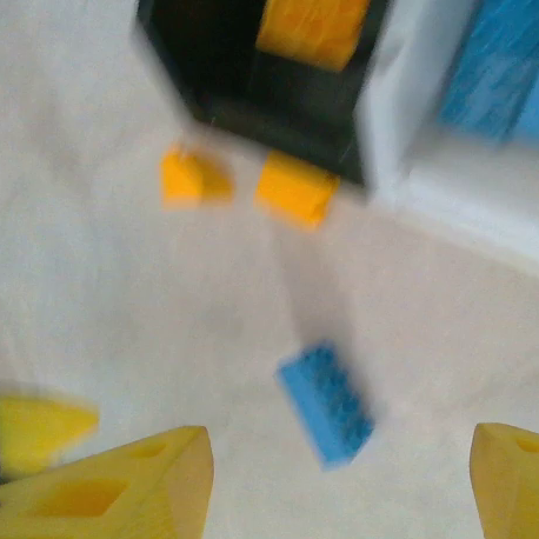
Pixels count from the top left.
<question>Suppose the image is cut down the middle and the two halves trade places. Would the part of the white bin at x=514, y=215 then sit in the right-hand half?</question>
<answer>no</answer>
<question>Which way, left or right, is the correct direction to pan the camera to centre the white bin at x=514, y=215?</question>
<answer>right</answer>
